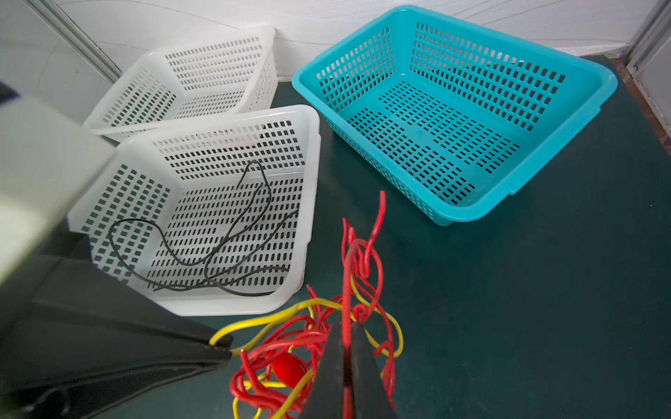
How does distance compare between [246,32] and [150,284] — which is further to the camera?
[246,32]

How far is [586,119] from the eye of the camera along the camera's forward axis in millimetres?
254

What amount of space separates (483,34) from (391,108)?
173 millimetres

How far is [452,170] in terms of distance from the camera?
0.370 meters

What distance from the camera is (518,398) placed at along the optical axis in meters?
0.230

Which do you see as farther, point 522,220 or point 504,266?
point 522,220

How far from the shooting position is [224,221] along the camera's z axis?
397 millimetres

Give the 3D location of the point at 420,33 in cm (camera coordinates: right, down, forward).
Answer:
(14.3, -29.7, 43.9)

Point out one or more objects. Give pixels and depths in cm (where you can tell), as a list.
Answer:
- teal basket [471, 54]: 38.5 cm
- green counter [507, 289]: 27.8 cm
- black cable [218, 246]
- red strand [346, 289]

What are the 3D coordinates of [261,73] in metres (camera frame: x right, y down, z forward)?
(-0.152, -0.225, 0.435)

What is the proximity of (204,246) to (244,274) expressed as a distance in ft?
0.305

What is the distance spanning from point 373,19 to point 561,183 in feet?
1.408

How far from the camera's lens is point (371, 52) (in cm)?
44.9

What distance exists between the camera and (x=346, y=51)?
0.423 m

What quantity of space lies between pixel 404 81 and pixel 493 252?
367 millimetres

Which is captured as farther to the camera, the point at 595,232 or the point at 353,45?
the point at 353,45

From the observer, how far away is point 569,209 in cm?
31.0

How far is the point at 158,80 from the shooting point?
57.1 cm
